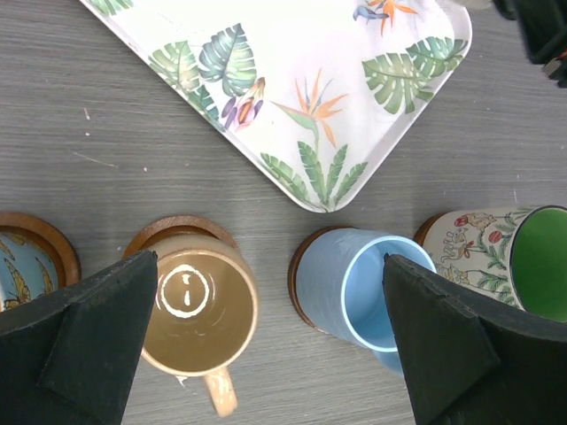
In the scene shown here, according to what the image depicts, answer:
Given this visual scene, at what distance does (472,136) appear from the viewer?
1.491 feet

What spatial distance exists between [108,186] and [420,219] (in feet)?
1.051

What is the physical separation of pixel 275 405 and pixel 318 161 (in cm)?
24.1

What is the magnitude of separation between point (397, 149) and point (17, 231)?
1.206 feet

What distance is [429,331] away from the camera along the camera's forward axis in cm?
10.5

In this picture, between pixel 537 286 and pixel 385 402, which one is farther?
pixel 385 402

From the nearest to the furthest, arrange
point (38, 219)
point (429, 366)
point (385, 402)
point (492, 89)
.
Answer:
1. point (429, 366)
2. point (38, 219)
3. point (385, 402)
4. point (492, 89)

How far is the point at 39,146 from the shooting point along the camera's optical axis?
312mm

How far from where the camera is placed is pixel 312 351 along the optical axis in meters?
0.380

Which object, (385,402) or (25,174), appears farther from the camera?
(385,402)

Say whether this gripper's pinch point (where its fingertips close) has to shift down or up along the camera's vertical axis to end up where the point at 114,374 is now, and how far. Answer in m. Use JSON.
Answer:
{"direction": "down", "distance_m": 0.028}

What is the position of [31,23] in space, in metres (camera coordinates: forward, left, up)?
(0.314, 0.211, 0.159)

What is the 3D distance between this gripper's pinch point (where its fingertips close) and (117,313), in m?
0.059

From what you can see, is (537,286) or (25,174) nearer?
(25,174)

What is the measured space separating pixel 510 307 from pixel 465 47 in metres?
0.430

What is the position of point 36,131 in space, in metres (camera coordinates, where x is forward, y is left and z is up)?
(0.312, 0.205, 0.068)

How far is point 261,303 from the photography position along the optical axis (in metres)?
0.366

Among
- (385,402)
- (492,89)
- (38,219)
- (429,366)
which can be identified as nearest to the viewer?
(429,366)

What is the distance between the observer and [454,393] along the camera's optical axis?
9.1cm

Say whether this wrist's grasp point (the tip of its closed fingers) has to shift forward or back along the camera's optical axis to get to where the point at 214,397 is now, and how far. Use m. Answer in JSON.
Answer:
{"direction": "forward", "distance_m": 0.118}

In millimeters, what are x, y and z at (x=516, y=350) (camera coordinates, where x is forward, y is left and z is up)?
(68, -41, -24)

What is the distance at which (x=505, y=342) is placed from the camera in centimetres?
7.1

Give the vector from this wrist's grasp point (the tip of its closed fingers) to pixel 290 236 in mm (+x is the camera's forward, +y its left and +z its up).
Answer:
(228, -12, -5)

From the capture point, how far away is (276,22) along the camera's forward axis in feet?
1.233

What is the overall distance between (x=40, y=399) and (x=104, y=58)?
1.074ft

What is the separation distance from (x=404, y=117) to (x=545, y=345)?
0.386 metres

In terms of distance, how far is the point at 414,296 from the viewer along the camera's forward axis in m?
0.116
